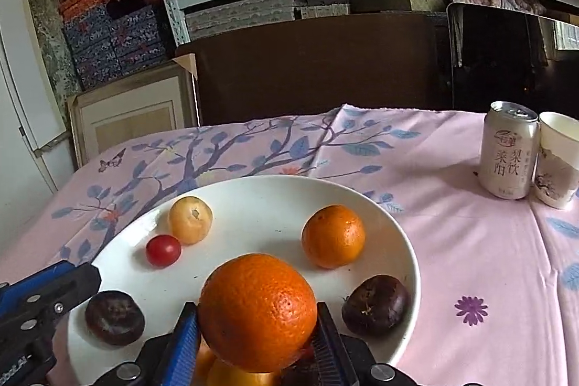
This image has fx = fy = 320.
Which direction, as seen by the camera, would carry the drink can located at (510, 131) toward the big orange located at (256, 311) rather than away from it: right or left?
Answer: Left
If the red fruit located at (163, 249) is struck on the side facing toward the big orange located at (256, 311), which way does it get knocked from the camera's view, right or left?
Answer: Left
Scanning upward from the bottom edge of the image, which of the big orange located at (256, 311) or the drink can located at (510, 131) do you hit first?
Answer: The big orange
If y coordinates were measured upward from the bottom edge of the photo, which of the drink can located at (510, 131) or the big orange located at (256, 311) would have the larger y?
Answer: The drink can
If a divider were set up midway between the drink can located at (510, 131) and the red fruit located at (163, 249), which compartment would the drink can located at (510, 131) end up in, from the camera's view: right or left?
Answer: Right
